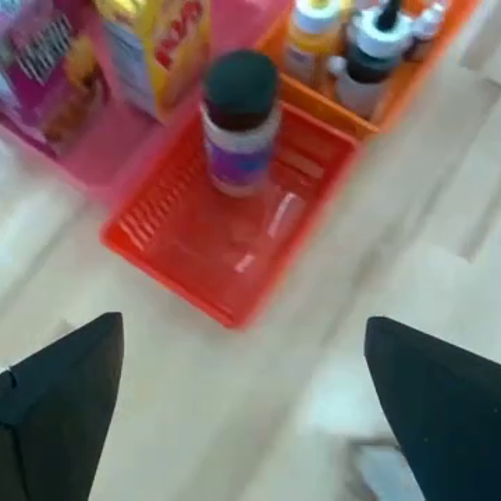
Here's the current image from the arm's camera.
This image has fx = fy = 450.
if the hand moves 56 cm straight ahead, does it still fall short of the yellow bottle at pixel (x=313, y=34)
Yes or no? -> No
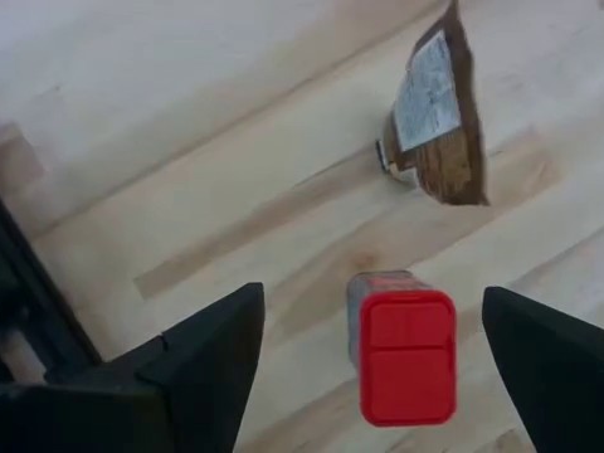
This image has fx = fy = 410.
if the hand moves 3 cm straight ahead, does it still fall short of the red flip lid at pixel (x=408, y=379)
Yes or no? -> Yes
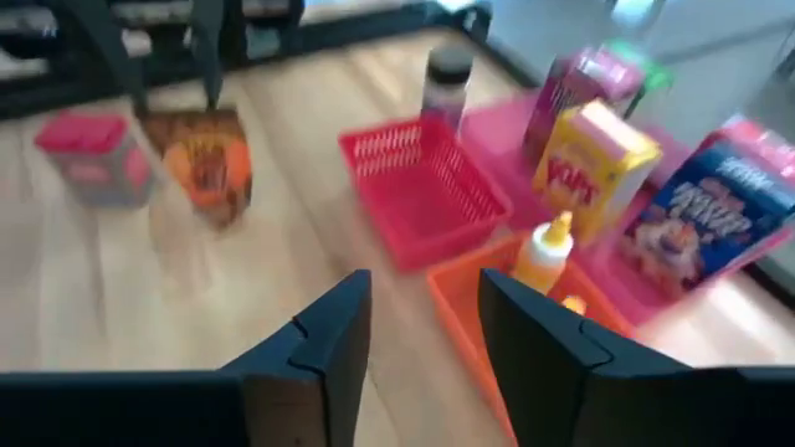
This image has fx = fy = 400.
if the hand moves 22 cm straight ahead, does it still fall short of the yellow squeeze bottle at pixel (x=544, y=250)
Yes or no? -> No
